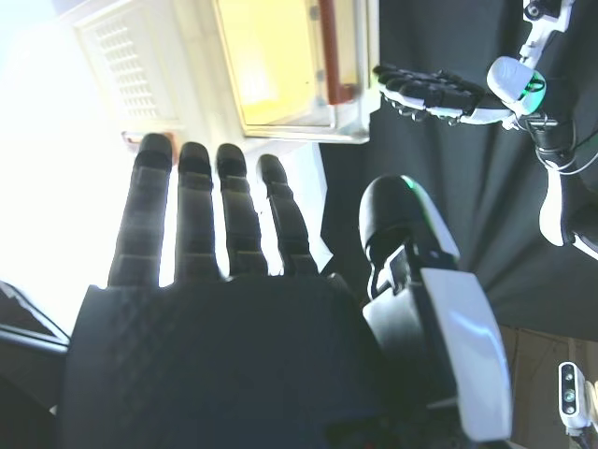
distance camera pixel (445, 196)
Estimated at 82 centimeters.
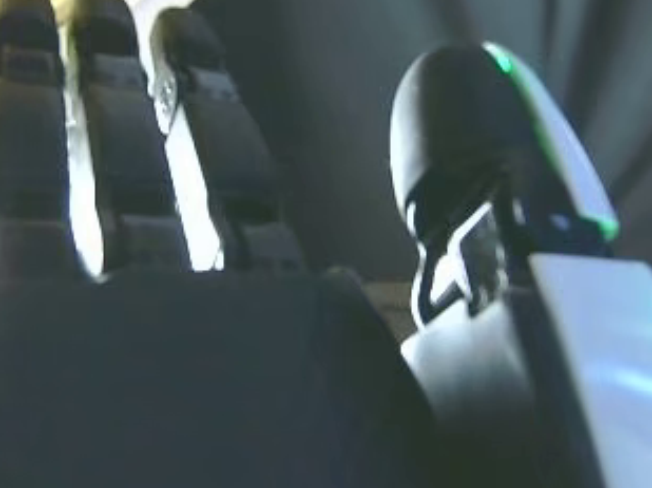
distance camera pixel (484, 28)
Estimated at 79 centimeters.
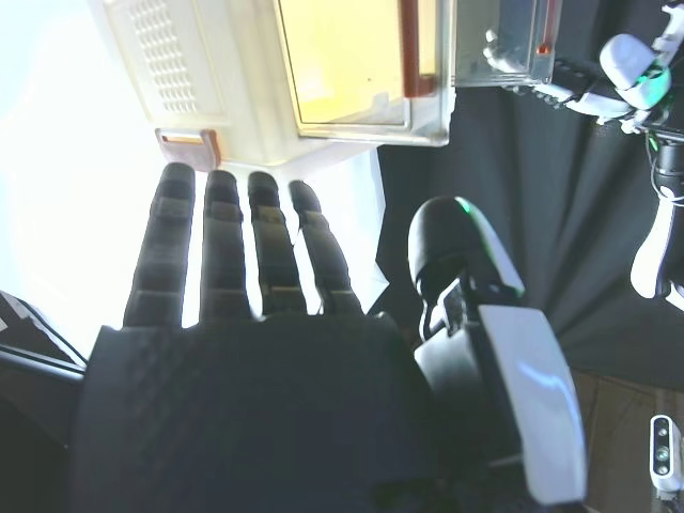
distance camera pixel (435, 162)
Estimated at 84 centimeters.
